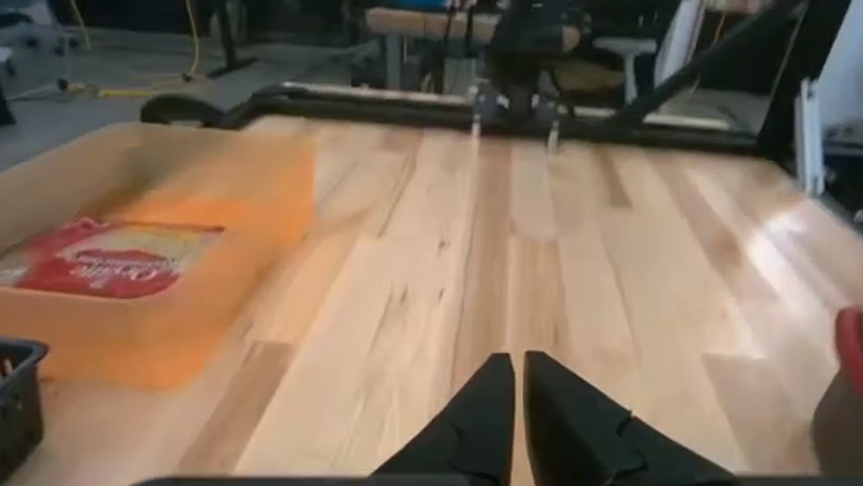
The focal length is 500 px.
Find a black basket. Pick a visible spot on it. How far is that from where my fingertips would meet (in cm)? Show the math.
Where the fingertips would meet: at (522, 371), depth ≈ 11.0 cm
Black basket: at (11, 418), depth ≈ 22.0 cm
Forward = object depth − fingertip depth = 22.0 − 11.0 = 11.0 cm
Right of the fingertips ≈ -21.6 cm
Down from the fingertips ≈ 4.1 cm
Straight-line distance = √(forward² + right² + down²) = √(11.0² + (-21.6)² + 4.1²) = 24.6 cm
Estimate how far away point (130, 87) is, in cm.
356.1
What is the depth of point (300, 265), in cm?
39.9
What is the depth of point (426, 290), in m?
0.38
